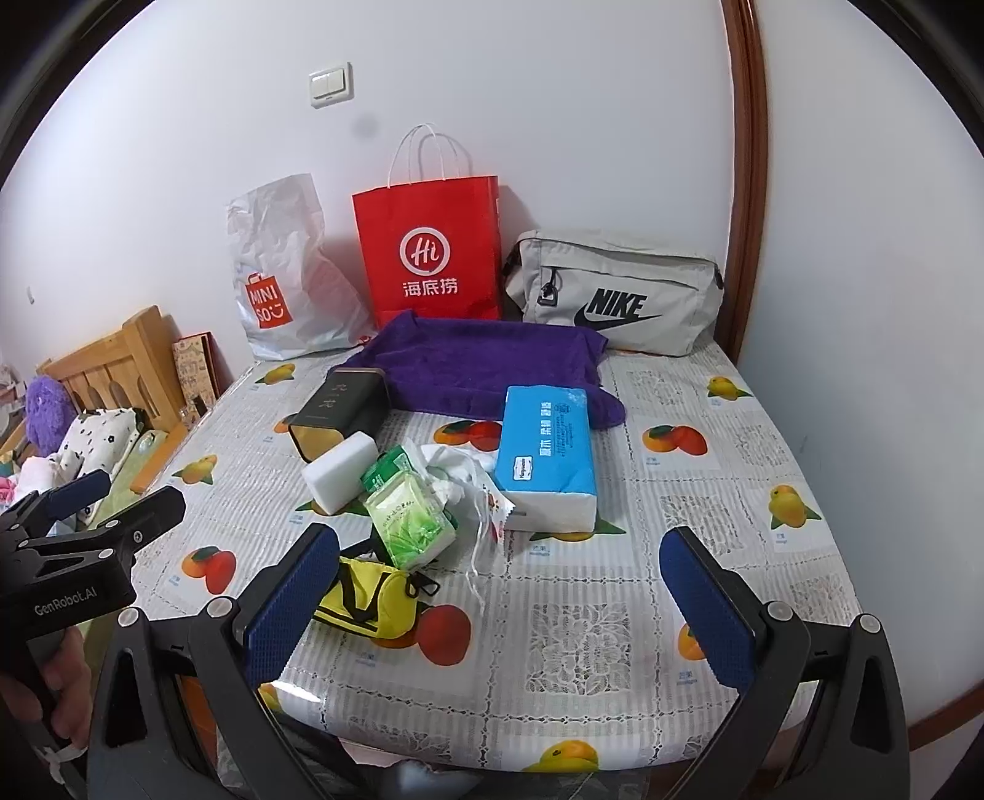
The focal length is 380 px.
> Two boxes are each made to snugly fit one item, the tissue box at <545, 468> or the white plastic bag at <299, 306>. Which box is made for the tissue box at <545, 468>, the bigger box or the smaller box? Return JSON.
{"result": "the smaller box"}
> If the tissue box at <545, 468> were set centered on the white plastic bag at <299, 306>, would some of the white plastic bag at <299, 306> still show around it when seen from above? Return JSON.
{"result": "yes"}
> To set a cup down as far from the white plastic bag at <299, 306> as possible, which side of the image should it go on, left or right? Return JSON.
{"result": "right"}
